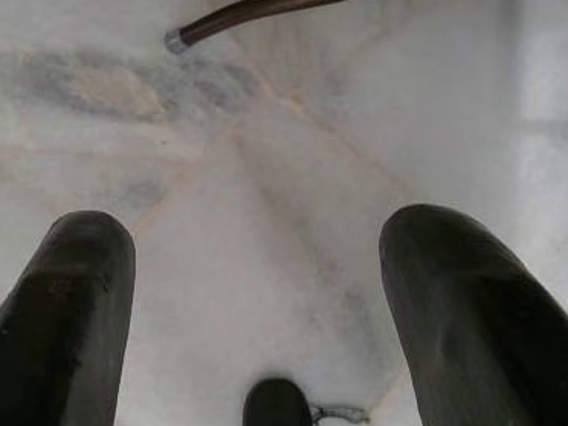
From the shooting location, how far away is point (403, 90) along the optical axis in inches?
27.38

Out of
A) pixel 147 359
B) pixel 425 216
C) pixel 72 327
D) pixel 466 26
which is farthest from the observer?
pixel 466 26

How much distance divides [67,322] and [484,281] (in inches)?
1.93

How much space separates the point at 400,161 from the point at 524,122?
0.143 metres

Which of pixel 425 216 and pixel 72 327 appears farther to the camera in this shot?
pixel 425 216

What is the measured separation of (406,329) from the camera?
0.097 metres

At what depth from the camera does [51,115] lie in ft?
2.187

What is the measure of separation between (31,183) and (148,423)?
283 mm

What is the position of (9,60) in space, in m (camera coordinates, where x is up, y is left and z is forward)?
(0.172, 0.308, 0.674)

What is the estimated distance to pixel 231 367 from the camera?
63.7 cm

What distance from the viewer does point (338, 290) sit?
0.656 metres

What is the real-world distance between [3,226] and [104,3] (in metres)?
0.274

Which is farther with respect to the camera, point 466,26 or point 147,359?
point 466,26

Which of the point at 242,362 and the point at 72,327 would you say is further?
the point at 242,362

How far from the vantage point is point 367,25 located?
27.71 inches

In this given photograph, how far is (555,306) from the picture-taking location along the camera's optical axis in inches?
3.04

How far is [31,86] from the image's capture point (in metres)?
0.670

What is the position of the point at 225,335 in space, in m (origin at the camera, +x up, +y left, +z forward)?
(-0.126, 0.061, 0.641)

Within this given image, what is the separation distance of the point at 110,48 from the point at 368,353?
43.2 cm

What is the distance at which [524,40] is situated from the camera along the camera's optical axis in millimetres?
718

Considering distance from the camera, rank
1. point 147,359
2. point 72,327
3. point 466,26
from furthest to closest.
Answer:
point 466,26
point 147,359
point 72,327

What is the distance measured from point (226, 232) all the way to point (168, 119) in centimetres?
14.0

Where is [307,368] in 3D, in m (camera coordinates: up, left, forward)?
(-0.158, -0.023, 0.642)
